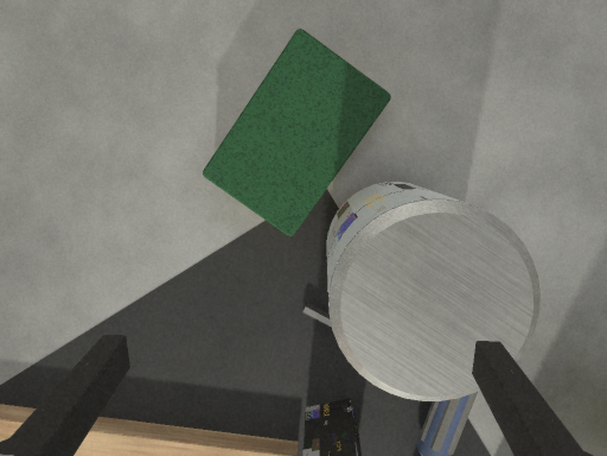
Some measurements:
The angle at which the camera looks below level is 81°.
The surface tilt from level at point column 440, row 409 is 53°.
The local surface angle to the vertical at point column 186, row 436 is 1°.
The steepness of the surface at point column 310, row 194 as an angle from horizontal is 0°.
